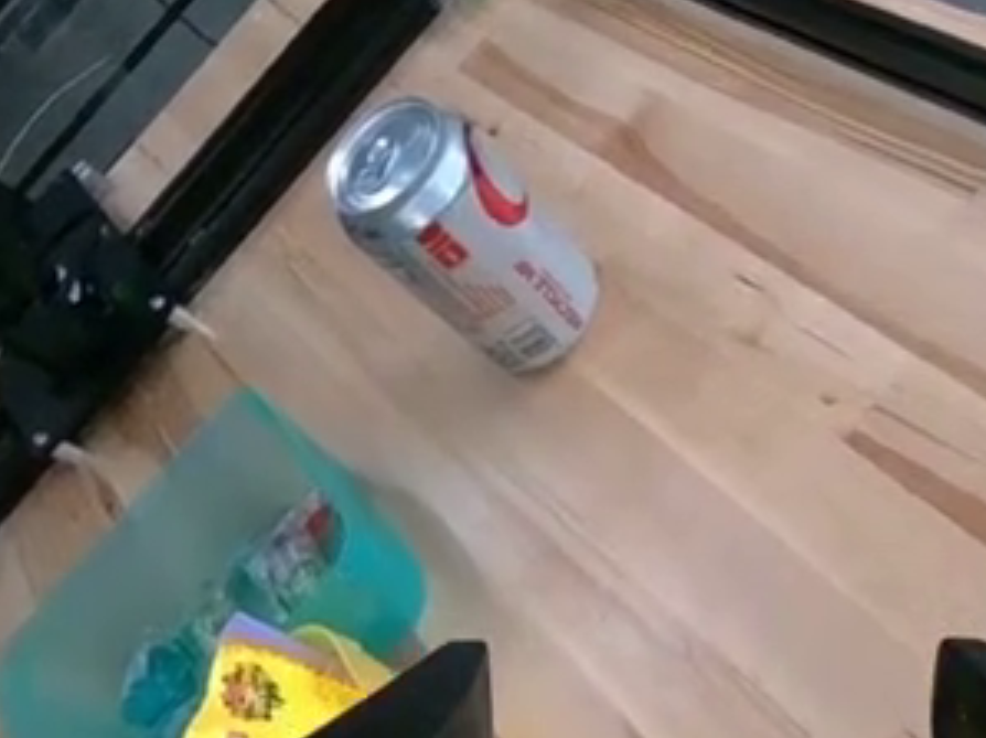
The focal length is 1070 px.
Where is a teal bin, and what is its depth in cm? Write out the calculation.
Position in the image: (193, 617)
Edges: (9, 732), (365, 491)
Span in the image = sqrt((365 - 9)^2 + (732 - 491)^2) = 430 px
True span ≈ 19.8 cm
Distance = focal length * true span / span in the image = 1070 * 19.8 / 430 = 49.3 cm
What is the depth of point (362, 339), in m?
0.567
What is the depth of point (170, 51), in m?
2.602
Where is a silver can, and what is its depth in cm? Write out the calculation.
Position in the image: (461, 220)
Edges: (354, 122), (573, 342)
Span in the image = sqrt((573 - 354)^2 + (342 - 122)^2) = 310 px
True span ≈ 12.9 cm
Distance = focal length * true span / span in the image = 1070 * 12.9 / 310 = 44.5 cm
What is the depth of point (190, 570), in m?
0.523
